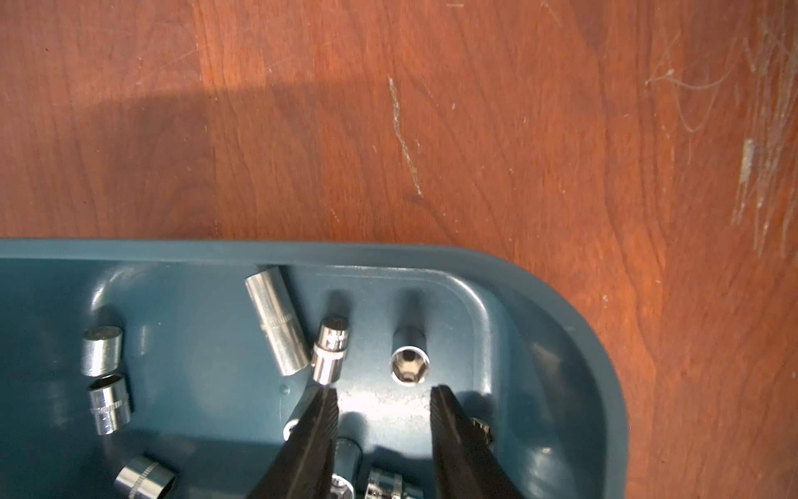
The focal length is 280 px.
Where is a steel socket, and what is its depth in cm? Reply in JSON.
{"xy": [408, 359], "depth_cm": 13.2}
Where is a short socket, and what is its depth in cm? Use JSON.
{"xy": [109, 399], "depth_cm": 15.2}
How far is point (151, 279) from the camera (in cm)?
14.9
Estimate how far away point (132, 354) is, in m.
0.156
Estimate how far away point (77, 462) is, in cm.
15.2
